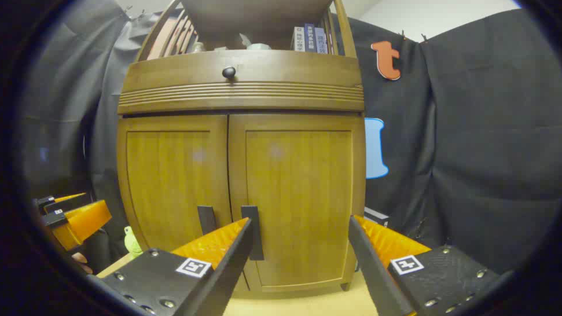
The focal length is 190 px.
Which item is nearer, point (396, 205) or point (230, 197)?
point (230, 197)

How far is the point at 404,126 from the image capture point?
952 millimetres

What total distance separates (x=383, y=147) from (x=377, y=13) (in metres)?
1.565

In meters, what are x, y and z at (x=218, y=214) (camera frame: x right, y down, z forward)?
(-0.130, 0.133, 0.353)

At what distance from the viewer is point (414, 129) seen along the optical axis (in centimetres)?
91.3

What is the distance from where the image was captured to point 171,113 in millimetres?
339

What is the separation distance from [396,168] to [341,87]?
2.916 feet

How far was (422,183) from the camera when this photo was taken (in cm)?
98.6

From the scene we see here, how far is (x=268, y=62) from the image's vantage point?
0.346 meters

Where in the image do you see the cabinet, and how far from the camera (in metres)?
(241, 86), 0.343 metres

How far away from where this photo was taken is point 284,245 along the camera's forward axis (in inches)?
14.76

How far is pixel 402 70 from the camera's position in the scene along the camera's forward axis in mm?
899

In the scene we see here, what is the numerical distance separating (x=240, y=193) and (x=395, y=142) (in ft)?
3.295

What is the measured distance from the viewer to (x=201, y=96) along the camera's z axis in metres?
0.336

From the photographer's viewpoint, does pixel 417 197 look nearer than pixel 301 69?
No

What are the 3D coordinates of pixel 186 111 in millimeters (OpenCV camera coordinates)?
(-202, -105, 342)

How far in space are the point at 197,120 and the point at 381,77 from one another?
110.7 cm

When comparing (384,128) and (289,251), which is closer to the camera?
(289,251)
